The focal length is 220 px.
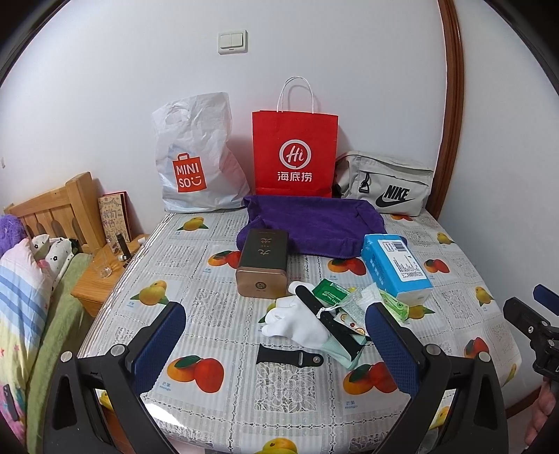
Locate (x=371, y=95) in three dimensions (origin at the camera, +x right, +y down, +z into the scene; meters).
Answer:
(0.311, -0.483, 0.529)

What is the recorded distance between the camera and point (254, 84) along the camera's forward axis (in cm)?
52.3

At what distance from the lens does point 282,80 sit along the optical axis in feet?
1.693

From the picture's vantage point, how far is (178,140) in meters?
0.439

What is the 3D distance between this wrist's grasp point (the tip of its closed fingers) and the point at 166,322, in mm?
68

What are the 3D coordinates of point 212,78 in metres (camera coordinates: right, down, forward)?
(-0.196, -0.510, 0.500)

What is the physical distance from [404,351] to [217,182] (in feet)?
1.736

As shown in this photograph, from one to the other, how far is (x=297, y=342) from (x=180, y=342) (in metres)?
0.177

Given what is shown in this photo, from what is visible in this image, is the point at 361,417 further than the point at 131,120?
No

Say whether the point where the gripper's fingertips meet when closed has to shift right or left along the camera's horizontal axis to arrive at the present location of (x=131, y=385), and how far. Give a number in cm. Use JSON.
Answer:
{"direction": "left", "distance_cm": 5.0}

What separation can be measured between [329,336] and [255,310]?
0.128 metres

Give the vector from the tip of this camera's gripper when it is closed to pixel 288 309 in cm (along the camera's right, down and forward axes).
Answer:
(1.6, 5.5, 14.6)

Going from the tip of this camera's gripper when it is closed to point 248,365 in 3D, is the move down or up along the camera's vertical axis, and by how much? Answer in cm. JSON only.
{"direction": "down", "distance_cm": 13.4}

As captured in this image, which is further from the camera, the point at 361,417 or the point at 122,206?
the point at 122,206

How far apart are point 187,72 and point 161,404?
2.684 ft

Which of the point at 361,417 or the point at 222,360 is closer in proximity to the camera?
the point at 361,417

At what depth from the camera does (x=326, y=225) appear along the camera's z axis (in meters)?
0.540

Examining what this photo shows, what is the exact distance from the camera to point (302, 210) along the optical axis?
23.29 inches

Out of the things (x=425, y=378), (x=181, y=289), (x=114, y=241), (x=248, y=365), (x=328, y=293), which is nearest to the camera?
(x=425, y=378)

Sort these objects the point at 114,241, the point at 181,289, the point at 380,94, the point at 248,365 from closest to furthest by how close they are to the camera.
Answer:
the point at 248,365
the point at 181,289
the point at 380,94
the point at 114,241

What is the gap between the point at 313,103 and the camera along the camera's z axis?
56.0cm

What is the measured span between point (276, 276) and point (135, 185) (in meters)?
0.723

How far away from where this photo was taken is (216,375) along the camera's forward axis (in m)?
0.244

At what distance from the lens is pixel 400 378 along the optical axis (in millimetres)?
63

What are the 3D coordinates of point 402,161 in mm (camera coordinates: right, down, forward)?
(415, -268, 580)

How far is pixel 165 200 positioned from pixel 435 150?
0.997 metres

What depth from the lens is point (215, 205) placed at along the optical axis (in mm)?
561
